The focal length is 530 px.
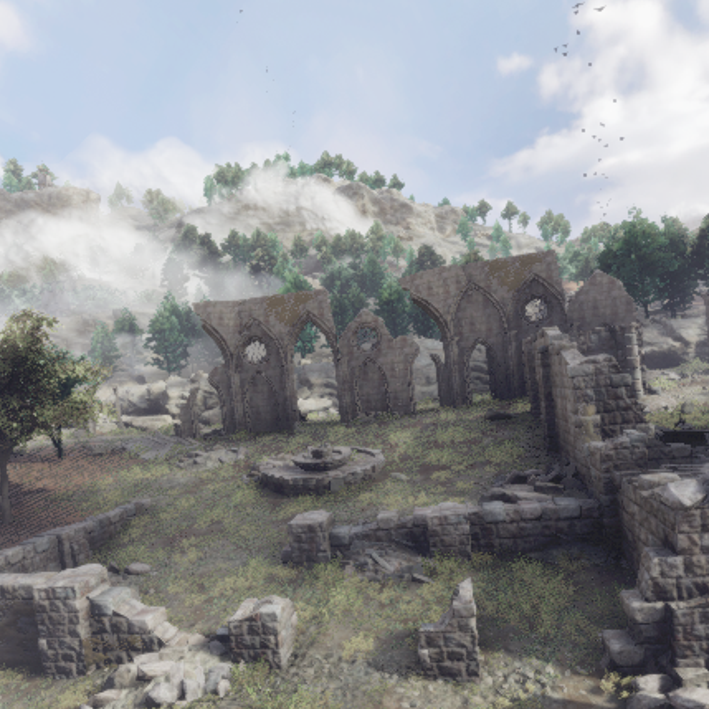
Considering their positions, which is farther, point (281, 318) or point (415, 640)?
point (281, 318)

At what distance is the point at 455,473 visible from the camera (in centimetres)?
2386

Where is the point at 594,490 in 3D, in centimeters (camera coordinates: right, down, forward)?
(766, 440, 1664)

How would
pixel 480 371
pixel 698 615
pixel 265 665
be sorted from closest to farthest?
pixel 698 615
pixel 265 665
pixel 480 371

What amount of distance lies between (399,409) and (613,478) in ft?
74.6

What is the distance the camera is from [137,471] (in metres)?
29.8

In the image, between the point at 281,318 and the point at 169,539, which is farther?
the point at 281,318

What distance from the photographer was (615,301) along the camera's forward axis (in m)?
35.2

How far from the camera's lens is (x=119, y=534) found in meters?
22.0

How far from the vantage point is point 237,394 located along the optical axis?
38.2m

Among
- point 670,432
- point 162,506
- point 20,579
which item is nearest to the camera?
point 20,579

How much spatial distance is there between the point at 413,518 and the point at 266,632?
633cm

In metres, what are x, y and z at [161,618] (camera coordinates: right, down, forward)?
(-5.19, 7.13, 13.52)

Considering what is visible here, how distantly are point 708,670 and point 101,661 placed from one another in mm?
14398

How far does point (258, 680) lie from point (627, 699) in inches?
309

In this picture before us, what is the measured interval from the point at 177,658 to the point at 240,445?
22.0 metres

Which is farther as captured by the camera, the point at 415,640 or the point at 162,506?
the point at 162,506

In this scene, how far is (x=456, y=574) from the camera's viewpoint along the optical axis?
608 inches

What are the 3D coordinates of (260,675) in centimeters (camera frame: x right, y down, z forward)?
(-218, 743, 1155)

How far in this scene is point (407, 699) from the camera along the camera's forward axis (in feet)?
35.5

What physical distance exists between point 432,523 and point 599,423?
773cm

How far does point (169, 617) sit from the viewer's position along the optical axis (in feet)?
49.3

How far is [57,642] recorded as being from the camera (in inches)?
518
